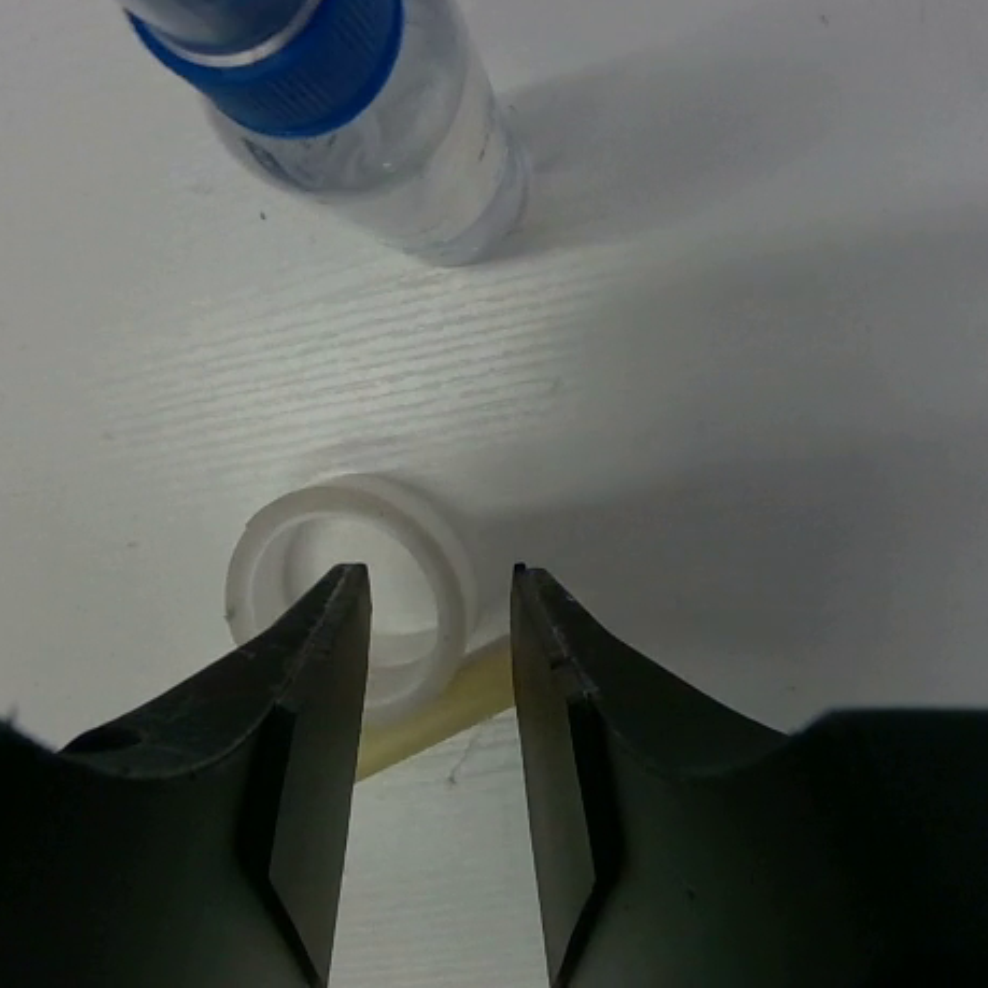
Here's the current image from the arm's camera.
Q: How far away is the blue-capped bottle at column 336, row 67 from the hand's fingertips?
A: 3.6 in
